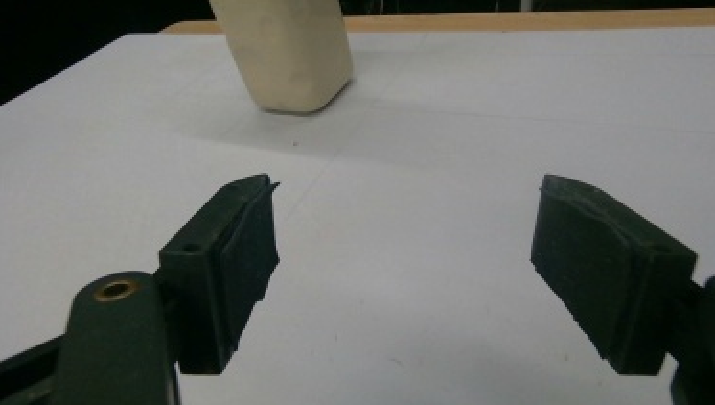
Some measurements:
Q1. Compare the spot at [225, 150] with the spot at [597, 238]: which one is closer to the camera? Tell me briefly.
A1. It looks like the spot at [597, 238] is nearer.

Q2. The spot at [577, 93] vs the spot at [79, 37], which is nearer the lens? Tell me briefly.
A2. Pretty sure it's the spot at [577, 93].

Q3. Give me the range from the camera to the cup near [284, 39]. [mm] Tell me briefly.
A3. 310 millimeters from the camera.

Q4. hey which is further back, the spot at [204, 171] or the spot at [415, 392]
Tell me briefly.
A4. The spot at [204, 171].

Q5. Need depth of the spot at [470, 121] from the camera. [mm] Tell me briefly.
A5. 307 millimeters, roughly.

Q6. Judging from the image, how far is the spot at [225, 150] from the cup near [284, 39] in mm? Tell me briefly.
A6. It's about 106 millimeters.

